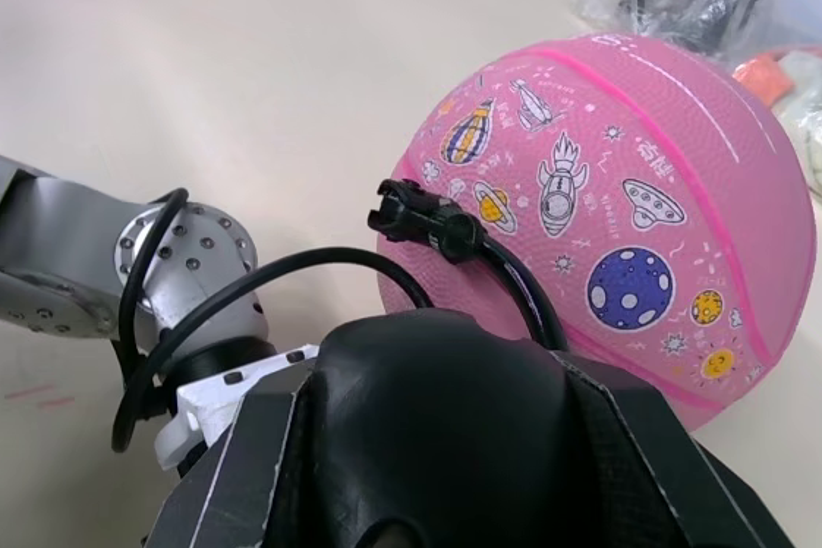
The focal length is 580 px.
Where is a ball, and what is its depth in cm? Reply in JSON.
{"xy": [614, 211], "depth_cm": 18.6}
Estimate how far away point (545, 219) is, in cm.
19.1
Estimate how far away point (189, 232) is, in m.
0.236
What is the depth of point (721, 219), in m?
0.186
